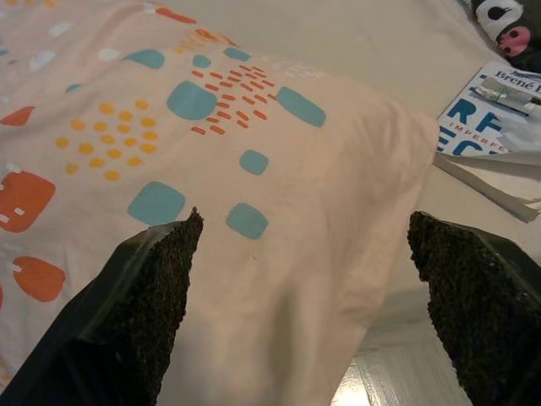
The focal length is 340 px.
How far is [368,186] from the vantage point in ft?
0.835

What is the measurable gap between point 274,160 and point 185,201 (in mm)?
60

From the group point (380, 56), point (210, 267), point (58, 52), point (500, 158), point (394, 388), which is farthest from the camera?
point (394, 388)

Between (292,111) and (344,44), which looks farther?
(344,44)

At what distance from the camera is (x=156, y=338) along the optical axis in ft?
0.246

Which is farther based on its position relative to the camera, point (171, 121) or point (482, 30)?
point (482, 30)

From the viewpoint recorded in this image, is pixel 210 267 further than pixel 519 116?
No

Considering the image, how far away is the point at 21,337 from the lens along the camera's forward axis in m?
0.187

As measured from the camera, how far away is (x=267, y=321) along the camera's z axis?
19.4 centimetres

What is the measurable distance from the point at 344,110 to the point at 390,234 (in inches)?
4.31

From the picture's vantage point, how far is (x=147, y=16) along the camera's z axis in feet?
0.867

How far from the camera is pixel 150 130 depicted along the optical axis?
20.4 cm

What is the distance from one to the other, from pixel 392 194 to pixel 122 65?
0.223 meters

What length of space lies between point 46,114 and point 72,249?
0.083m

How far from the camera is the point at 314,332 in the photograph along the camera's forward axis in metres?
0.208

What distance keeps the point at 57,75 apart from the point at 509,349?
262 mm

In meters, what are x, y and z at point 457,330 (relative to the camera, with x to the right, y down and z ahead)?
(0.044, 0.031, 0.082)

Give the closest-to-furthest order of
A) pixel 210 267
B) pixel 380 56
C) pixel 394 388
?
pixel 210 267 → pixel 380 56 → pixel 394 388

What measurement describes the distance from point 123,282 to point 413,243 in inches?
3.40

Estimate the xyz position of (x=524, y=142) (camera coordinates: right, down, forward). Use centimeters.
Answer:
(28.3, -6.5, 38.3)

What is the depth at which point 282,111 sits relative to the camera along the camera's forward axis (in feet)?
0.756

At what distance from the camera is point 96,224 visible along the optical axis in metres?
0.185

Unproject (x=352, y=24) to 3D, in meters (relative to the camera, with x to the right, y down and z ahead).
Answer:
(0.119, -0.265, 0.514)
